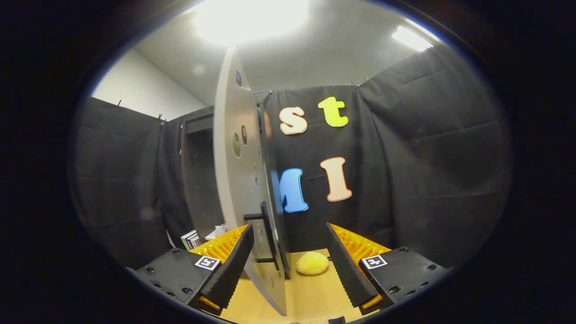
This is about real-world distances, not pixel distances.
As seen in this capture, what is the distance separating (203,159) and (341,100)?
3.149 feet

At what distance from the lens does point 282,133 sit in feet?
2.811

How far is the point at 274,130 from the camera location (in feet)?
2.818

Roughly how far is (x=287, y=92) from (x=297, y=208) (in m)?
0.868

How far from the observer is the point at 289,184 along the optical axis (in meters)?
0.822

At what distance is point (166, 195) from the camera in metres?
0.790

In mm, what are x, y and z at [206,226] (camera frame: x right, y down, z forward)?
(-393, 310, 548)

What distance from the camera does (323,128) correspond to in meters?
0.860

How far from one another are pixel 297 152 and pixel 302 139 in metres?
0.098

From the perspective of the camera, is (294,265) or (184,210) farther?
(184,210)

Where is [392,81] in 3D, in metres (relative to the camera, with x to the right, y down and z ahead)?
(0.622, -0.614, 0.595)

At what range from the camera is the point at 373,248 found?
0.280ft

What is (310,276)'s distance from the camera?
505 mm

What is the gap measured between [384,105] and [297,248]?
3.817 feet

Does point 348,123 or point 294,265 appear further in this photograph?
point 348,123

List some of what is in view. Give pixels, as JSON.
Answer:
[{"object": "open shoe cabinet door", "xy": [240, 180]}]

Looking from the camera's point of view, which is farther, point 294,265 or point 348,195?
point 348,195

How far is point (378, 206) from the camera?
75.0 cm
